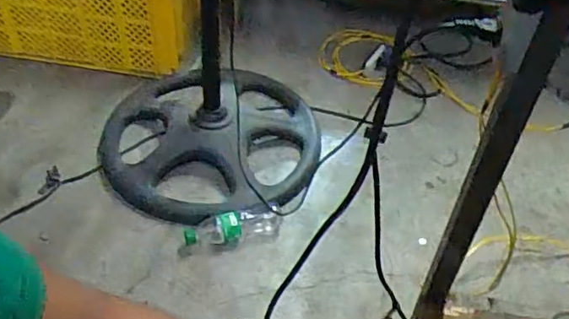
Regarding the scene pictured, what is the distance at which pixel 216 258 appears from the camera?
3.568ft

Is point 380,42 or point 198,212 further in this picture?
point 380,42

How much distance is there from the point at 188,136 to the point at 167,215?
18.6 centimetres

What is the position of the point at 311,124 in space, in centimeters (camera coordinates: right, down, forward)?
(6.2, -8.0, 131.0)

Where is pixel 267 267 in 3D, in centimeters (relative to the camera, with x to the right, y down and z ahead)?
(-3.2, 19.9, 106.5)

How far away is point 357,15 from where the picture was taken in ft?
5.309

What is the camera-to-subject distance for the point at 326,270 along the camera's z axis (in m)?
1.103

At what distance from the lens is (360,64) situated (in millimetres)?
1501

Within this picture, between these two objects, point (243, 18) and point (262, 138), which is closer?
point (262, 138)

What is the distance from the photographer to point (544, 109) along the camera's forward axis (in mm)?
1483

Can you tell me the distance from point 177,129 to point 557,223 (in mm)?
815

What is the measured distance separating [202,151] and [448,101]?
648 mm

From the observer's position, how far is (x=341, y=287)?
1.079 meters

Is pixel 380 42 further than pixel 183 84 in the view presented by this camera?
Yes

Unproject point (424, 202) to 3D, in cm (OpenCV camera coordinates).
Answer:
(29.4, 9.0, 121.2)

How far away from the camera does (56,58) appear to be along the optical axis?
1.402 m

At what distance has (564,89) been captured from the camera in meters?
1.484

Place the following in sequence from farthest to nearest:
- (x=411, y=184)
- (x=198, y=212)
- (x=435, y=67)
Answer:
(x=435, y=67)
(x=411, y=184)
(x=198, y=212)

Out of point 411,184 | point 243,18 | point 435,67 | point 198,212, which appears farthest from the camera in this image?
point 243,18

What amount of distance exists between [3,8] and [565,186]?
132.3 cm

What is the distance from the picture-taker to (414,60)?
1494 mm

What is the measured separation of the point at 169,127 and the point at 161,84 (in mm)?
134

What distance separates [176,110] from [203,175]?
0.162 meters
